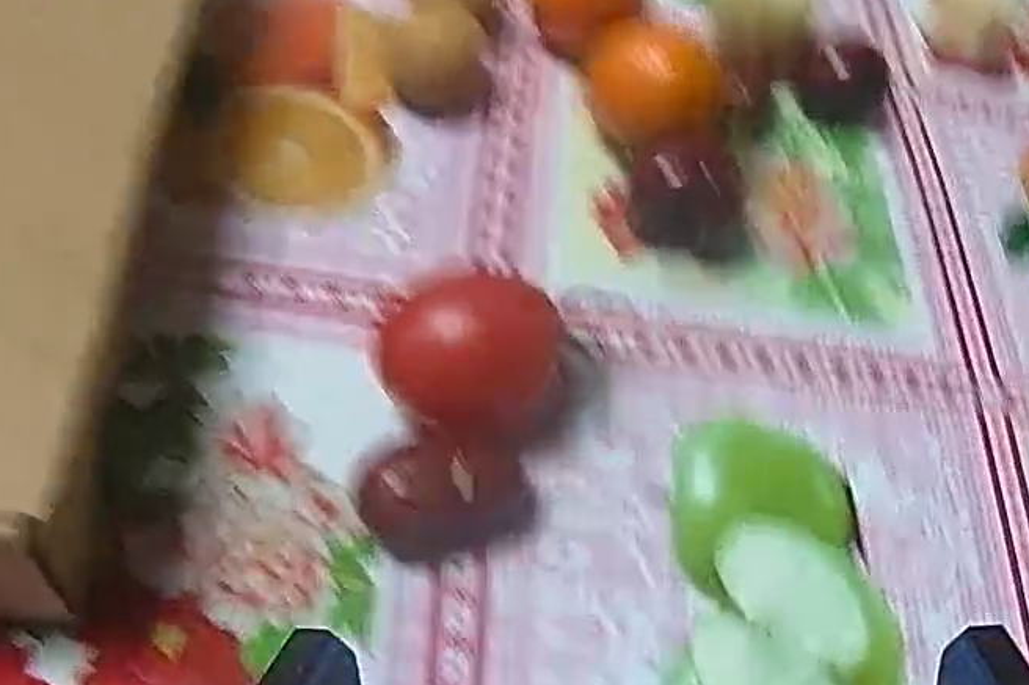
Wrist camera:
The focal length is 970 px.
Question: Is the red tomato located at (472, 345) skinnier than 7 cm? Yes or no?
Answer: Yes

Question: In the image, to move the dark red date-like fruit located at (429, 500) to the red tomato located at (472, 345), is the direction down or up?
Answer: up

